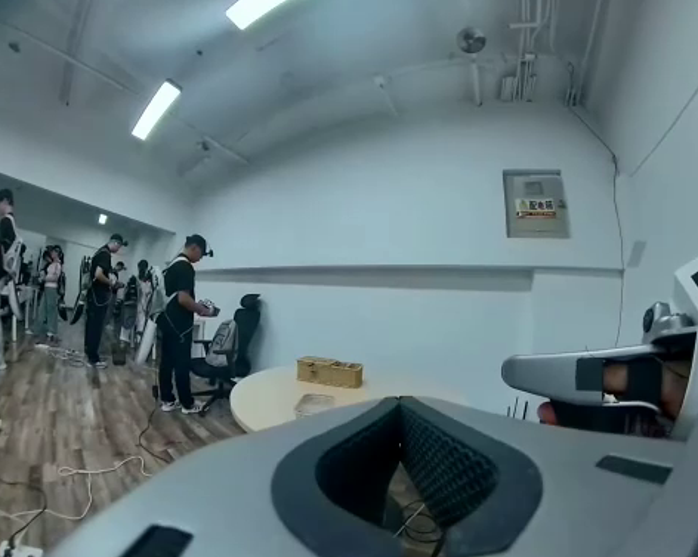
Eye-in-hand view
<question>what is distance of the container @ (311, 399) to the camera
Use metres. A rough figure will do.</question>
<answer>about 0.72 meters</answer>
<question>Check whether the distance from the camera to the spot at (516, 220) is below 0.9 meters. (yes/no)</question>
<answer>no</answer>
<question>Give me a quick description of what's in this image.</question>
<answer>A wide-angle view from a gripper shows a white-walled room with a wood-look floor, a round table with a woven basket on it, an office chair, and several people standing on the left wearing caps and backpack-like gear.</answer>
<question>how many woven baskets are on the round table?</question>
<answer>Just one</answer>
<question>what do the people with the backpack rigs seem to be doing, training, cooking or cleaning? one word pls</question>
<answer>Training</answer>
<question>Check whether the distance from the camera to the spot at (286, 380) exceeds 0.52 meters. (yes/no)</question>
<answer>yes</answer>
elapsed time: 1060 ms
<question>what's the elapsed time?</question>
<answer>The elapsed time is 1060 ms.</answer>
